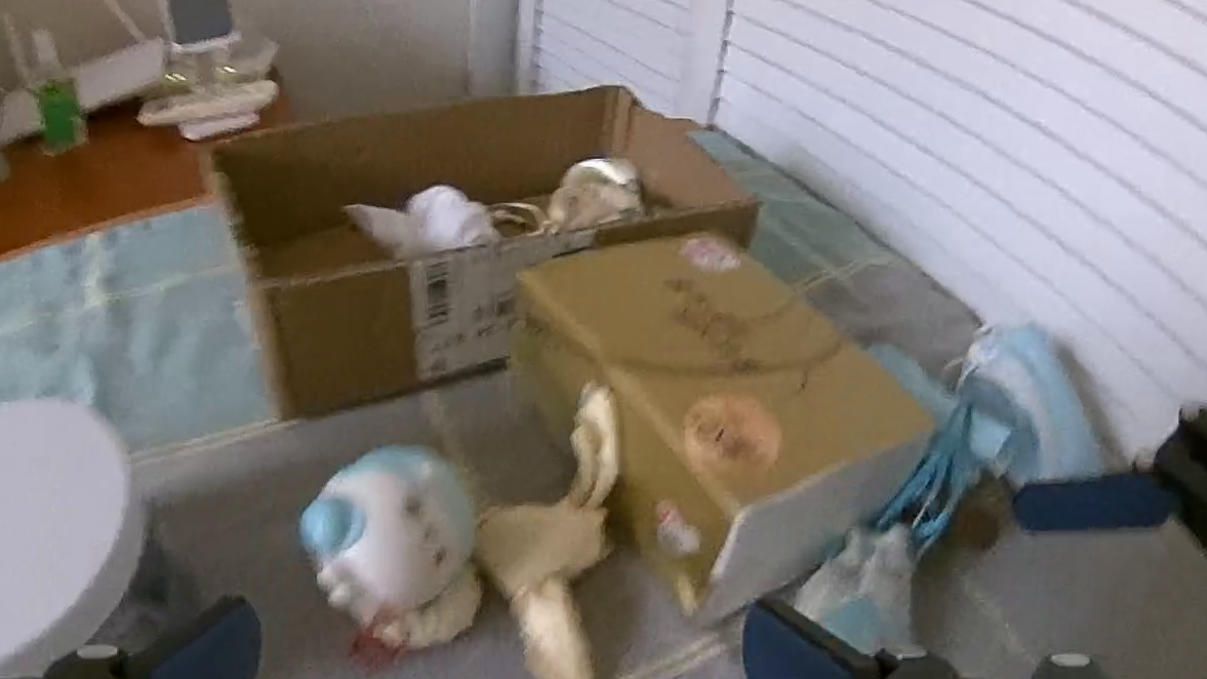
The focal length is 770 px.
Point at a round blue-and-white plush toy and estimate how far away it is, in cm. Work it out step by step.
Pixel: (388, 533)
Edges: (318, 580), (475, 520)
Span in pixels = √((475 − 318)² + (580 − 520)²) = 168 px
Physical span ≈ 4.7 cm
Depth = focal length × physical span ÷ span in pixels = 770 × 4.7 ÷ 168 = 21.5 cm
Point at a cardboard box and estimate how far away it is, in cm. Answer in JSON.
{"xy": [348, 325], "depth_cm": 27.5}
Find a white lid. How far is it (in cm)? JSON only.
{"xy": [0, 538], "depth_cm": 16.9}
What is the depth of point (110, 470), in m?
0.188
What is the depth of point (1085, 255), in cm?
30.6
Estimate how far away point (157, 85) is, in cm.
70.6
